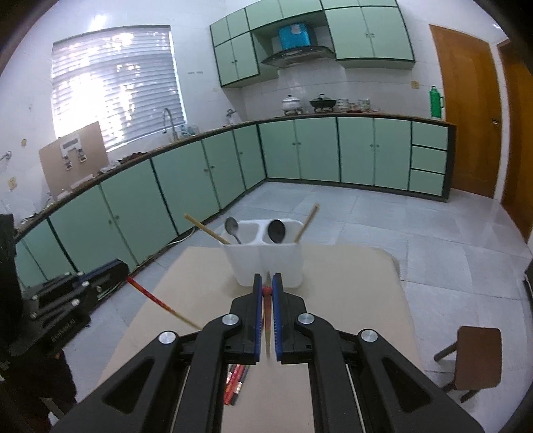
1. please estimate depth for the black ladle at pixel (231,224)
Estimated at 395 millimeters.
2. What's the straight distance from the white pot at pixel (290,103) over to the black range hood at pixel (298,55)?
approx 595 millimeters
